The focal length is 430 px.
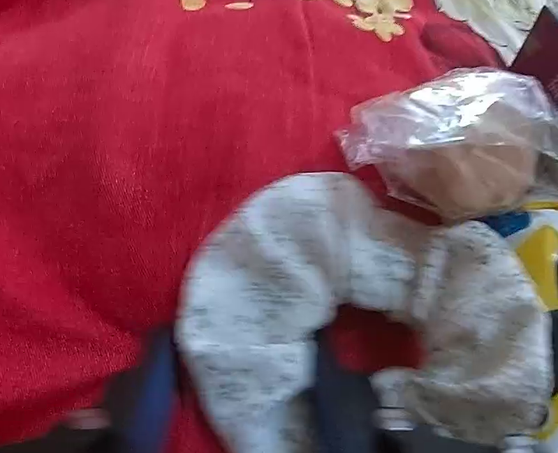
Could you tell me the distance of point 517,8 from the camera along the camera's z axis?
205 millimetres

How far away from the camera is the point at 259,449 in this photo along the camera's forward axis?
9.5 cm

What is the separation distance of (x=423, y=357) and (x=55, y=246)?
0.109m

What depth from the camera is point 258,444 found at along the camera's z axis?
95 millimetres

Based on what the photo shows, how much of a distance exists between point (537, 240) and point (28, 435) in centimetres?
15.3

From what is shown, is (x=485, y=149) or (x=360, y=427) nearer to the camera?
(x=360, y=427)

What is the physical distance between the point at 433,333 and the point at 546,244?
0.145 feet

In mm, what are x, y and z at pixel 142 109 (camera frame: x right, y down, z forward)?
(-44, -38, 130)

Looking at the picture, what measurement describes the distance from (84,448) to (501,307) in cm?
9.9

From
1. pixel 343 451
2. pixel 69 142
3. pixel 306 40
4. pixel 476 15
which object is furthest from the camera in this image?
pixel 476 15

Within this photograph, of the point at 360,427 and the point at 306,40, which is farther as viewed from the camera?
the point at 306,40

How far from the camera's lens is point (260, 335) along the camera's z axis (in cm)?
10.4

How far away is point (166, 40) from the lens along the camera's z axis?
0.479ft

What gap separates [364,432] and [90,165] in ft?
0.344

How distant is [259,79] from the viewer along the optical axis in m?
0.144

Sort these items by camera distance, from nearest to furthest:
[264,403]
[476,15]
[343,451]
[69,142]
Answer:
[343,451], [264,403], [69,142], [476,15]

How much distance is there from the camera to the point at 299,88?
0.146m

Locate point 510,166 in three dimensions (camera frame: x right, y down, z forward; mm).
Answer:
(64, -16, 106)

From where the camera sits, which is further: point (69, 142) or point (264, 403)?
point (69, 142)

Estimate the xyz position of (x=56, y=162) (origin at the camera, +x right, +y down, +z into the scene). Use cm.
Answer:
(-6.9, -2.0, 11.9)

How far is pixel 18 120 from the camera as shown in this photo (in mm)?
122

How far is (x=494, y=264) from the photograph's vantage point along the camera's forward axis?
0.103m

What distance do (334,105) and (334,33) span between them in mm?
42
